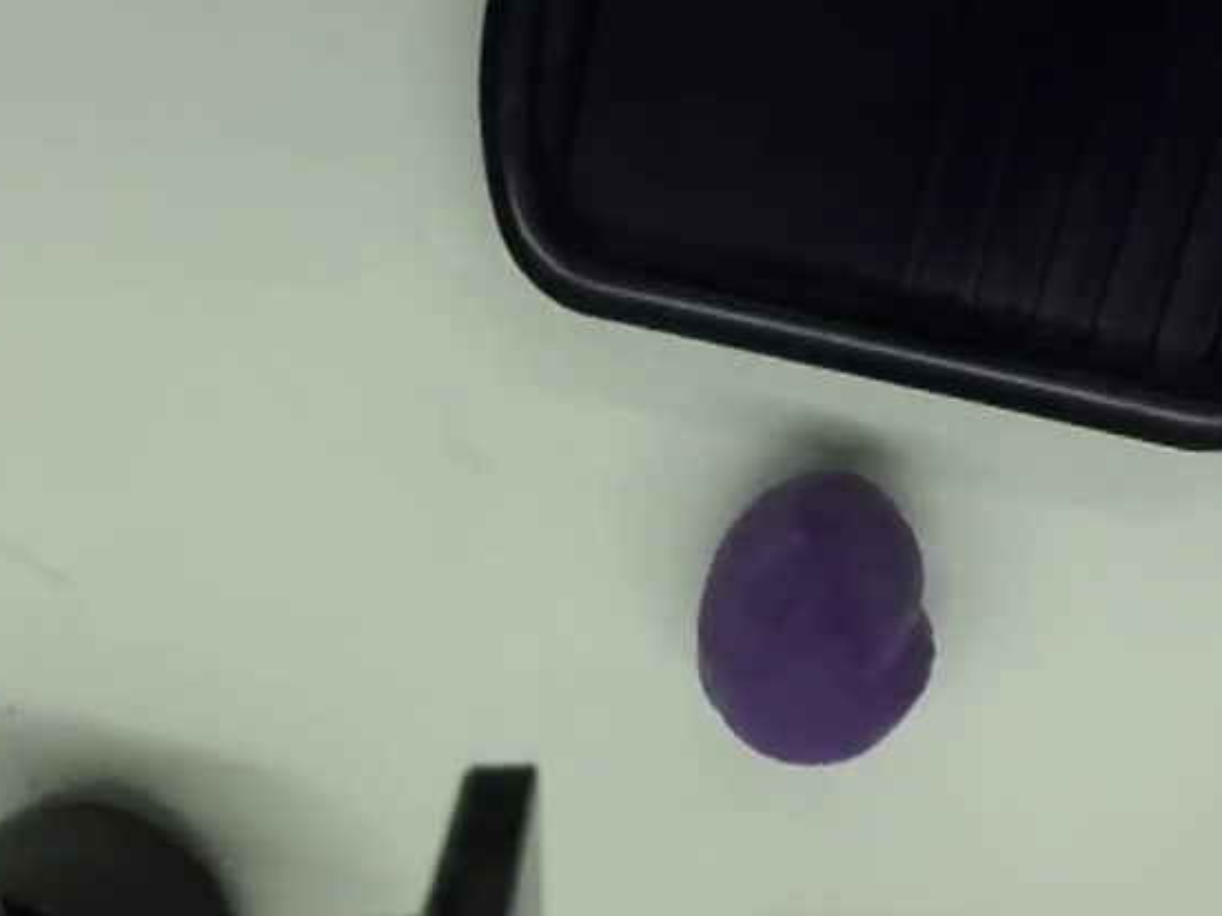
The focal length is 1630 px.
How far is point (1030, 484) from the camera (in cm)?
49.4
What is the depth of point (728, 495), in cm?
50.8
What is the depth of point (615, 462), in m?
0.511
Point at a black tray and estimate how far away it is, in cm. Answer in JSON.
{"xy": [974, 98], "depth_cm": 45.6}
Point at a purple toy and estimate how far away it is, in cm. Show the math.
Position in the image: (808, 624)
Edges: (791, 481), (832, 761)
Span in the image = sqrt((832 - 791)^2 + (761 - 481)^2) = 283 px
Physical span: about 8.3 cm
Distance = focal length * physical span / span in the image = 1630 * 8.3 / 283 = 47.8 cm
